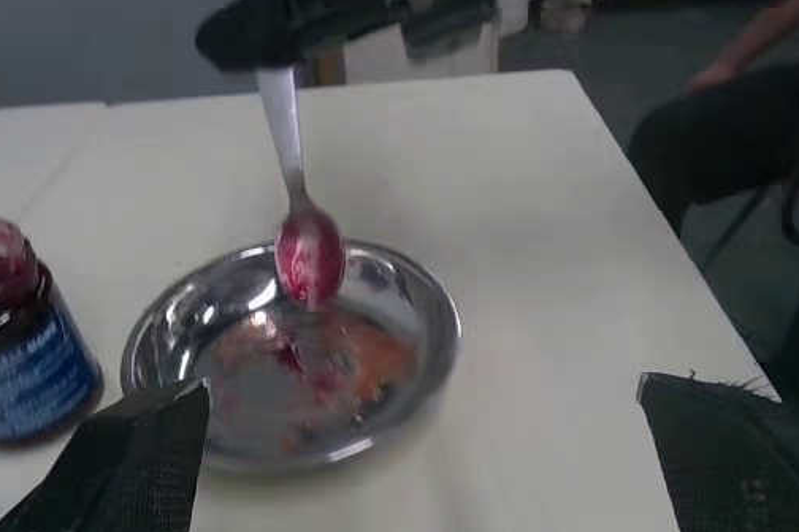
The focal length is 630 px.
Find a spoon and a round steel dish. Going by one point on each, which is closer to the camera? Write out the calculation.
Spoon: at (309, 243), depth ≈ 23.8 cm
Round steel dish: at (309, 388), depth ≈ 26.7 cm
Compare the depths: 23.8 < 26.7
Closer: spoon
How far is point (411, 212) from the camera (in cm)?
37.3
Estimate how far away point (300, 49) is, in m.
0.21
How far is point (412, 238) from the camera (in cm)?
35.2
